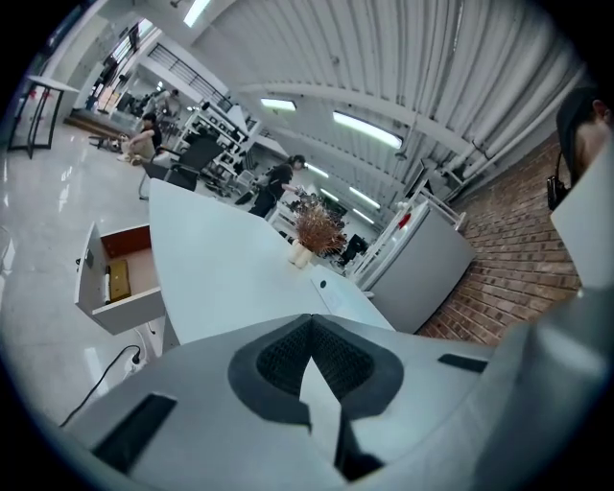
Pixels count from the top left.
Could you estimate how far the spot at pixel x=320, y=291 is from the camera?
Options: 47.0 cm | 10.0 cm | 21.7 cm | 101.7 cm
47.0 cm

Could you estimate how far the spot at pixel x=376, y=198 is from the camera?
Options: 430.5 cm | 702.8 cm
430.5 cm

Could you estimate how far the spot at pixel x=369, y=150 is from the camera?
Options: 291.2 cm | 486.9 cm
291.2 cm

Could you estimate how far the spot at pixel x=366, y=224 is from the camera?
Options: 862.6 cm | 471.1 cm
471.1 cm

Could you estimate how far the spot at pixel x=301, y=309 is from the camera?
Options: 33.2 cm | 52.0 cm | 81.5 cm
33.2 cm

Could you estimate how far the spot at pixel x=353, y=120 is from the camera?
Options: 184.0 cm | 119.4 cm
184.0 cm

